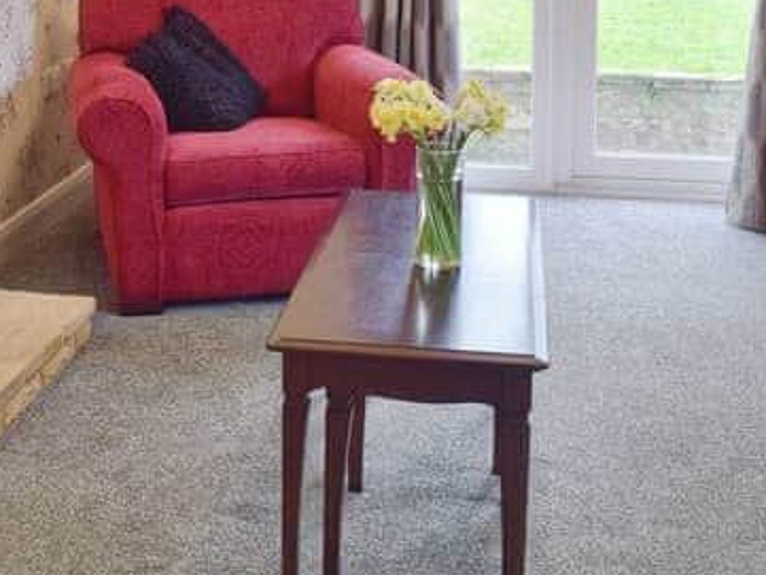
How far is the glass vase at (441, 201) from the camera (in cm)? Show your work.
Endpoints: (439, 146), (438, 273)
Actual size ≈ 23.4 cm
Size in the image = sqrt((439 - 438)^2 + (273 - 146)^2) = 127 px
Focal length ≈ 1440 px
Distance from the camera = focal length * actual size / size in the image = 1440 * 23.4 / 127 = 265.3 cm
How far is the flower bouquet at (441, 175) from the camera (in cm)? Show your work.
Endpoints: (425, 80), (425, 270)
Actual size ≈ 35.1 cm
Size in the image = 270 - 80 = 190 px
Distance from the camera = focal length * actual size / size in the image = 1440 * 35.1 / 190 = 266.0 cm
